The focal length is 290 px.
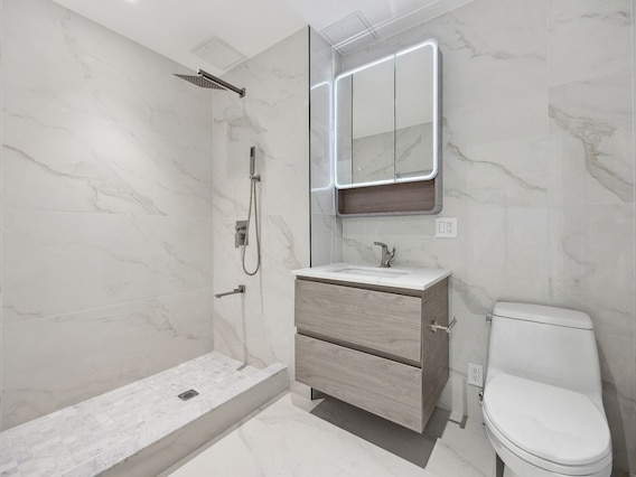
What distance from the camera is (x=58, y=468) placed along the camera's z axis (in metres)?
1.15

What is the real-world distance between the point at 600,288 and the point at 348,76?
176cm

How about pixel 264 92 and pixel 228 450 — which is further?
pixel 264 92

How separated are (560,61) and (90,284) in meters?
2.70

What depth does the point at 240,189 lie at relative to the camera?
2.12 metres

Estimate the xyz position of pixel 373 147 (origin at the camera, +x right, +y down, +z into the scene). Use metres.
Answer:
(0.35, -0.58, 1.80)

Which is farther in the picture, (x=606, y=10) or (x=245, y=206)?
(x=245, y=206)

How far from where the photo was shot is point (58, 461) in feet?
3.90

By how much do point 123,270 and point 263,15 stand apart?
1769 mm

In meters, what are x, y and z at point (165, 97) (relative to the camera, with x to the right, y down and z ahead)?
(-1.07, -0.99, 2.02)

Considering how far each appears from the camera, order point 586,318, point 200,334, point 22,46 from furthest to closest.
point 200,334, point 22,46, point 586,318

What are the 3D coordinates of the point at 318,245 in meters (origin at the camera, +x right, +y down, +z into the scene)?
(0.01, 0.05, 1.80)

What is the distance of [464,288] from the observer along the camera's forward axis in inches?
60.2

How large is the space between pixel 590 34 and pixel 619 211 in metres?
0.79

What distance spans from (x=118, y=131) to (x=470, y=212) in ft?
7.01

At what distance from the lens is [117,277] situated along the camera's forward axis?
5.87 ft

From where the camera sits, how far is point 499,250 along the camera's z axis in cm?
144

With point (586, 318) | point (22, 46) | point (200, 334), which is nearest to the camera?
point (586, 318)

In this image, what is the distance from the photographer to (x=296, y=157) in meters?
1.83

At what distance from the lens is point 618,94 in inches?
47.0

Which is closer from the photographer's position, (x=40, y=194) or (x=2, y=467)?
(x=2, y=467)

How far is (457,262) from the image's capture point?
1.55 meters

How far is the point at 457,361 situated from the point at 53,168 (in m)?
2.41
